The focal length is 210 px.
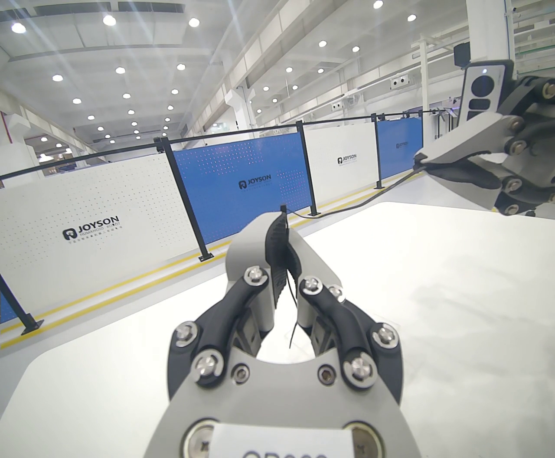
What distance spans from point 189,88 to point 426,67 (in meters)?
5.331

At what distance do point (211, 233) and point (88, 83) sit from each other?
14.922 feet

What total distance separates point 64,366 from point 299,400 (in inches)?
18.39

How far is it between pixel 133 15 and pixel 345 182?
4.336m

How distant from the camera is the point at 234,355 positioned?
0.065 m

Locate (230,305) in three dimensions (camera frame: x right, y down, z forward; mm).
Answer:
(-20, 30, 79)

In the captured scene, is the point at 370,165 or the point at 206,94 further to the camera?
the point at 206,94

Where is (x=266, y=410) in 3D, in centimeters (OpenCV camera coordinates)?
(-0.4, 4.7, 5.2)

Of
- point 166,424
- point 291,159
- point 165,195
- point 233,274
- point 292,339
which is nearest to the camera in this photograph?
point 166,424

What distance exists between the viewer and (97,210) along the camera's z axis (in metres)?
1.583

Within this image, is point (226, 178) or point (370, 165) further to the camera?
point (370, 165)

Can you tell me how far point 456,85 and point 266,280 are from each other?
6078 millimetres

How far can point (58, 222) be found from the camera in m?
1.473

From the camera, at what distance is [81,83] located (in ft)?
11.951

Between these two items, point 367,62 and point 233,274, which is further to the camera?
point 367,62

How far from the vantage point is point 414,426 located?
162mm

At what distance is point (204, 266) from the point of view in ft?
6.506

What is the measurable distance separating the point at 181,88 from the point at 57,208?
472.7 cm

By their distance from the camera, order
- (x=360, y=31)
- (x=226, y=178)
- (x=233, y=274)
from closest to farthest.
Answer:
1. (x=233, y=274)
2. (x=226, y=178)
3. (x=360, y=31)

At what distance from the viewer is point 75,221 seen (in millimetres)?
1527

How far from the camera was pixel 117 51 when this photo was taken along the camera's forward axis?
341.0 cm

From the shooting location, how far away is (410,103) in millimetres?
4727

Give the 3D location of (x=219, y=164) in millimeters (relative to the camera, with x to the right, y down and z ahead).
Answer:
(-612, -623, 1986)
